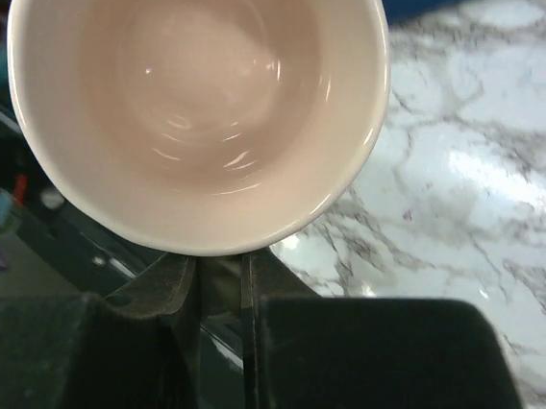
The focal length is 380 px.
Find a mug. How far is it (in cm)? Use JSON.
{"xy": [198, 89], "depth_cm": 13.4}
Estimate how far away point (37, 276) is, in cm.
47.7
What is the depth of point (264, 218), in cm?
10.3
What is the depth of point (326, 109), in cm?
11.4
